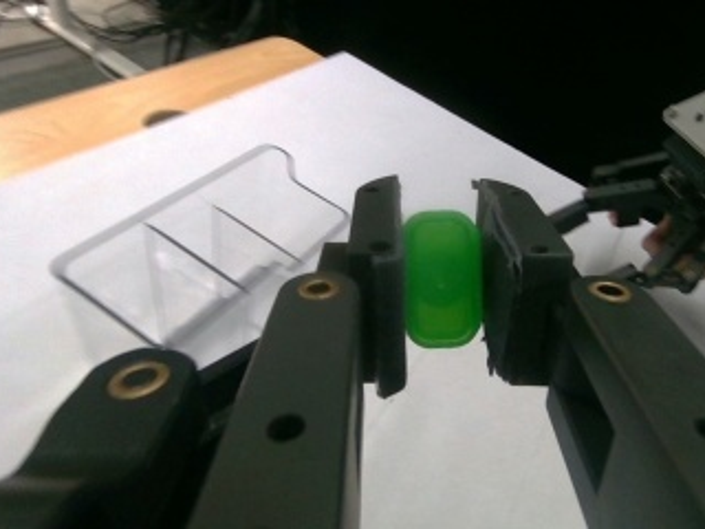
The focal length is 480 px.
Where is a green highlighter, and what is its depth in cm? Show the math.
Location: (441, 236)
Edge pixels: (441, 212), (444, 346)
Apparent span = √((444 - 441)² + (346 - 212)²) = 134 px
True span ≈ 2.8 cm
Depth = focal length · true span / apparent span = 480 · 2.8 / 134 = 10.0 cm
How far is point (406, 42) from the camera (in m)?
1.097
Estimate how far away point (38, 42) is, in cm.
154.8
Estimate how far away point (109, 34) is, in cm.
144.5
